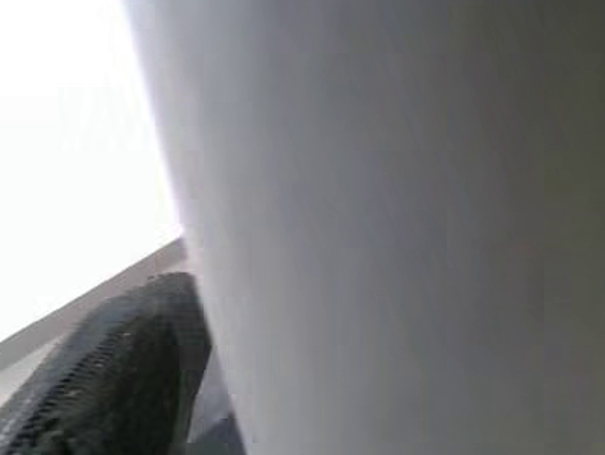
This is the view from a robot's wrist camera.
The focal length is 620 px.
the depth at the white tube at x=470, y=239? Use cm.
I'd estimate 4.1 cm.
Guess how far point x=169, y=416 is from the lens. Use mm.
Point x=169, y=416 sits about 75 mm away.
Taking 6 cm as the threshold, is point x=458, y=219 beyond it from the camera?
No
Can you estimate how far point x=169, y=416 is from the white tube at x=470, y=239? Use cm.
I'd say 4.8 cm.
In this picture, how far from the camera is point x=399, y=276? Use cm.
The depth is 4.3 cm.
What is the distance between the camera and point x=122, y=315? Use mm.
I'd estimate 76 mm.
